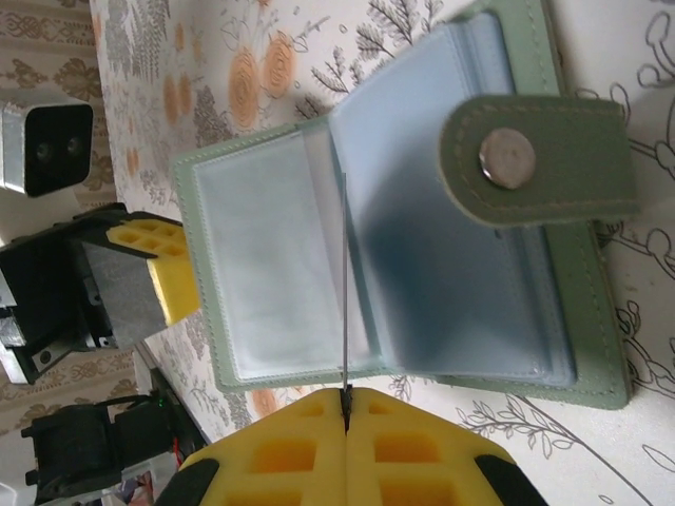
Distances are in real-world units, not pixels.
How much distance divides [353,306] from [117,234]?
0.13 meters

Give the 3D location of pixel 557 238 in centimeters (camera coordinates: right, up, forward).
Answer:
(5.1, 0.3, 9.6)

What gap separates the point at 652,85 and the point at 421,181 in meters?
0.06

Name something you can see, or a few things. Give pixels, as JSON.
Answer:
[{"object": "card", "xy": [344, 286]}]

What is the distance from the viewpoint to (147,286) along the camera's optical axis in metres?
0.19

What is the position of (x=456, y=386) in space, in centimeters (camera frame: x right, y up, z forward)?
(3.8, -4.4, 13.5)

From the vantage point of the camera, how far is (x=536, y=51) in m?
0.10

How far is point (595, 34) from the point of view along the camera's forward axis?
8.8 cm

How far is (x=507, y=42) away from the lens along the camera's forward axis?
9.9 centimetres

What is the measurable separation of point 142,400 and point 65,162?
1.318 ft

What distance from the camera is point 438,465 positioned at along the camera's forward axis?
0.06 m

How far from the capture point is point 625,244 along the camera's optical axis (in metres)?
0.09

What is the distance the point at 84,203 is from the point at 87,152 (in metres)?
0.57

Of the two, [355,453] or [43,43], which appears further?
[43,43]

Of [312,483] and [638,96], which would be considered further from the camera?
[638,96]

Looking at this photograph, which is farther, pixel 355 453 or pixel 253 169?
pixel 253 169

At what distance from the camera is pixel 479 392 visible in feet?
0.42

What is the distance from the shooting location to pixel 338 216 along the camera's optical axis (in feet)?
0.49
